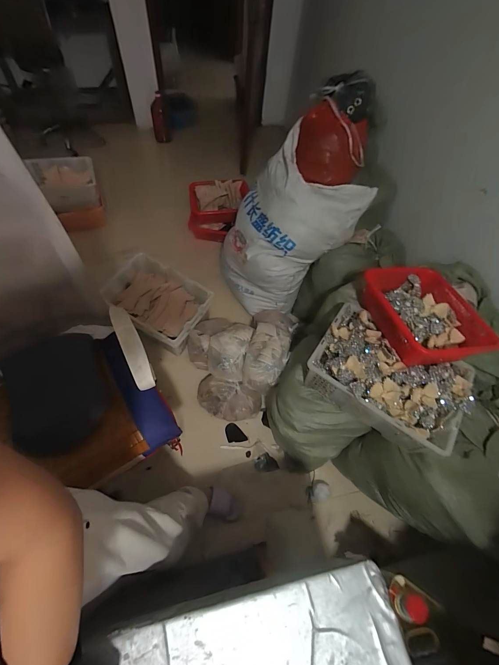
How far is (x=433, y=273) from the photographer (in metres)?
1.107

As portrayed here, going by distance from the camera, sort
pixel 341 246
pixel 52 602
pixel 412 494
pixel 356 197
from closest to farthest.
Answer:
pixel 52 602 < pixel 412 494 < pixel 356 197 < pixel 341 246

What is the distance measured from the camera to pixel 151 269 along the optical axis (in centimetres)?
153.7

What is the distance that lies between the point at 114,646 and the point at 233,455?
85.8 cm

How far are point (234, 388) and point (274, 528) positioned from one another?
59.2 centimetres

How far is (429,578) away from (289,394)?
830mm

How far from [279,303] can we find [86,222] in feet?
4.570

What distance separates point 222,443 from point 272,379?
0.386 metres

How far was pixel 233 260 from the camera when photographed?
153.8cm

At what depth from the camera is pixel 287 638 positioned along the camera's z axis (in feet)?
1.507

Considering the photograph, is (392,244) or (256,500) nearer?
(256,500)

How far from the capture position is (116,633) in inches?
17.58

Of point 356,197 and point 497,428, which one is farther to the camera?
point 356,197

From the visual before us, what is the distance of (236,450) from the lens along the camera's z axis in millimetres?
1289

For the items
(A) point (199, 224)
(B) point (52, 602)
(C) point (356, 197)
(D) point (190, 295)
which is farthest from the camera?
(A) point (199, 224)

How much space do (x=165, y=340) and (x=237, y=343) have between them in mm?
363

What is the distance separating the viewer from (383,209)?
54.81 inches

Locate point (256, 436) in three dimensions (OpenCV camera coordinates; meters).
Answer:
(0.032, 0.493, 1.316)

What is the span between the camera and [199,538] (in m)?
1.074

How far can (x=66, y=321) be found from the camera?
92.8 cm

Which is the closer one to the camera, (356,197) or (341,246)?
(356,197)

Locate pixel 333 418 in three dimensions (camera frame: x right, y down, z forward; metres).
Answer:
(0.308, 0.322, 1.054)

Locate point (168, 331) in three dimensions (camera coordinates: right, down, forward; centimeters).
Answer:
(-41.1, 0.2, 142.1)
